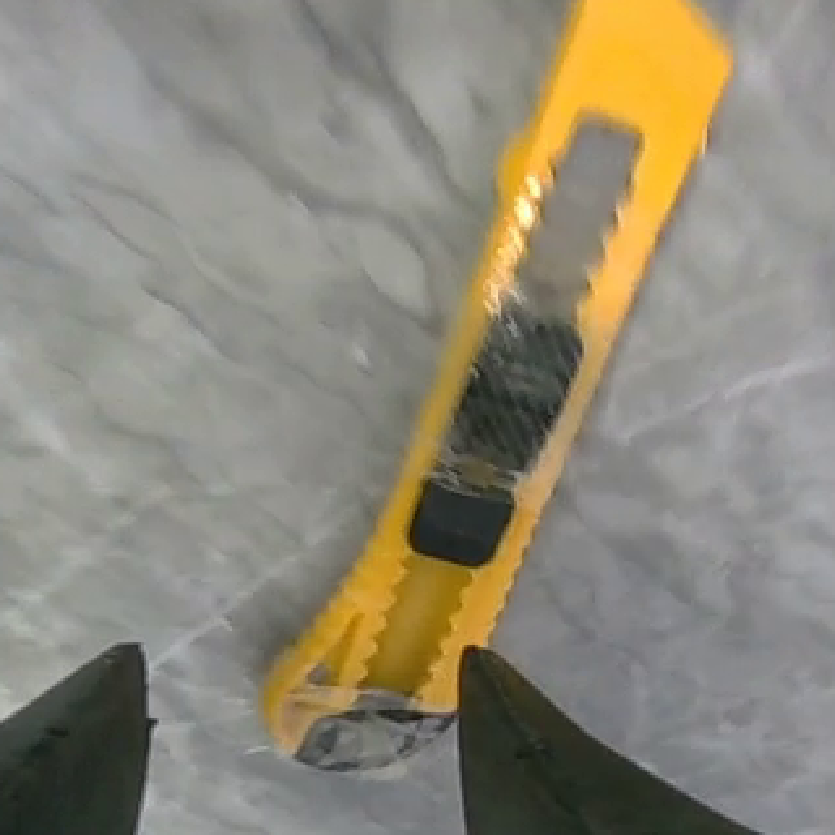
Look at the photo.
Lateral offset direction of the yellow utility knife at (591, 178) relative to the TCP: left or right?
Right
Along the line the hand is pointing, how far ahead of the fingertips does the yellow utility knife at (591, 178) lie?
About 44 millimeters
